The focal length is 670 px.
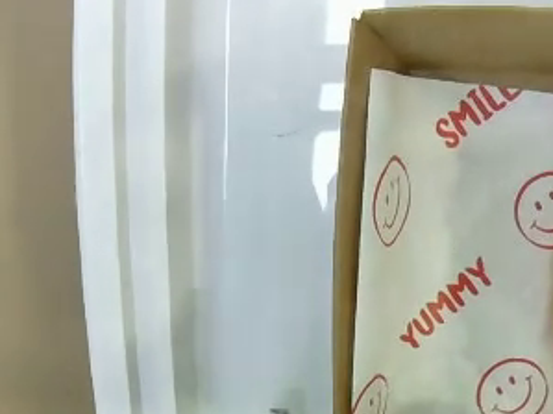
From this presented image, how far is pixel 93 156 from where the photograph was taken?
132mm

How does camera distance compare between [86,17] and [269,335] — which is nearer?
[86,17]

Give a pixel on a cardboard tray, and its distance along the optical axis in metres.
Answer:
[520, 37], 0.116 metres

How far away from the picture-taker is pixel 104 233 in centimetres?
13.5

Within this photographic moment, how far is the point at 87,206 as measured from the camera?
0.135 m

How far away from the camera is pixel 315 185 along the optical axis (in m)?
0.145

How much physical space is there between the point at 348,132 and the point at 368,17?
2.0 centimetres

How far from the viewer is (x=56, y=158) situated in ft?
0.538

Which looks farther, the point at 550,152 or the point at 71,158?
the point at 71,158

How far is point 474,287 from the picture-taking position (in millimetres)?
143

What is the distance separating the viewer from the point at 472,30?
11.5 centimetres

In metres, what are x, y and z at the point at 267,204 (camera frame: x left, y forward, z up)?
(0.002, 0.147, 0.001)

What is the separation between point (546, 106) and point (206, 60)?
0.072 m

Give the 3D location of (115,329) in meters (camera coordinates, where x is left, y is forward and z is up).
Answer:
(0.035, 0.139, -0.026)

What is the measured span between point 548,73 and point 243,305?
3.34 inches

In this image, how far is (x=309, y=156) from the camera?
0.471 feet

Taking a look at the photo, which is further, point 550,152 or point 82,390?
point 82,390

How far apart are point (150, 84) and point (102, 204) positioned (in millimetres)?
26
